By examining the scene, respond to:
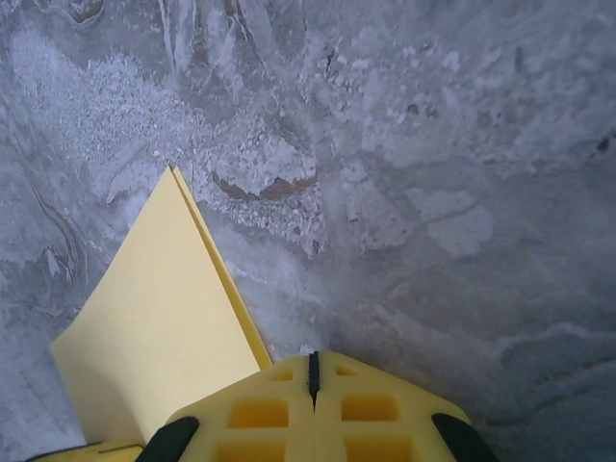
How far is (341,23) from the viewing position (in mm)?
77

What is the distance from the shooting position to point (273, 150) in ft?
0.31

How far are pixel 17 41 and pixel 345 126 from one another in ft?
0.72

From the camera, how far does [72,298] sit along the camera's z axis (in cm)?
22.7

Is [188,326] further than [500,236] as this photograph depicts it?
Yes

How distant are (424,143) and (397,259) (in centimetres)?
2.4

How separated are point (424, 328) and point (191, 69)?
0.10 m

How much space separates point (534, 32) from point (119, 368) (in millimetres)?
219

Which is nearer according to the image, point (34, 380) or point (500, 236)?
point (500, 236)

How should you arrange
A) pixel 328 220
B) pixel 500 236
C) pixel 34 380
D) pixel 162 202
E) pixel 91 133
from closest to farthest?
pixel 500 236 < pixel 328 220 < pixel 162 202 < pixel 91 133 < pixel 34 380

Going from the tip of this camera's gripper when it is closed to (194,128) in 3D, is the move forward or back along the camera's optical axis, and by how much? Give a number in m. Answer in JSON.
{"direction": "forward", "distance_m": 0.022}

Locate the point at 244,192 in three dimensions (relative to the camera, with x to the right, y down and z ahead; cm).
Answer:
(-1.8, -1.1, 10.6)

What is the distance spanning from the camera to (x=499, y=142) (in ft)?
0.20

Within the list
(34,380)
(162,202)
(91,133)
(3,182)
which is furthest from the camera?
(34,380)

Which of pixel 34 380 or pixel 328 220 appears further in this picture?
pixel 34 380

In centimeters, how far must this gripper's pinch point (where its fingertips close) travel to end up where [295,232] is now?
3.6

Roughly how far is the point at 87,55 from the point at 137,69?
4.2 centimetres

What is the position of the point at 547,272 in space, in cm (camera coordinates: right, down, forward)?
(3.9, 0.7, 6.1)

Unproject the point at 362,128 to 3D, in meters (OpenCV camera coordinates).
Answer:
(0.011, -0.021, 0.078)

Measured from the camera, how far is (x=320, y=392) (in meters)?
0.07

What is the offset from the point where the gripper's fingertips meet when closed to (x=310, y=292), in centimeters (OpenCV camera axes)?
(-0.1, -2.0, 0.4)

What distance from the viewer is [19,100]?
0.718 ft

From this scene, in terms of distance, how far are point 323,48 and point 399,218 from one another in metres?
0.04

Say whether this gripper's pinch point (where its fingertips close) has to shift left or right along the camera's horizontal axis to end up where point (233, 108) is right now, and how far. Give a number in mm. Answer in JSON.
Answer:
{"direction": "left", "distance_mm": 22}

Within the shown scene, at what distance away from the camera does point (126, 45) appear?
13.2 centimetres

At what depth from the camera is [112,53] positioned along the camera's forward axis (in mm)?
139

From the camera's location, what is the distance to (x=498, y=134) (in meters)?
0.06
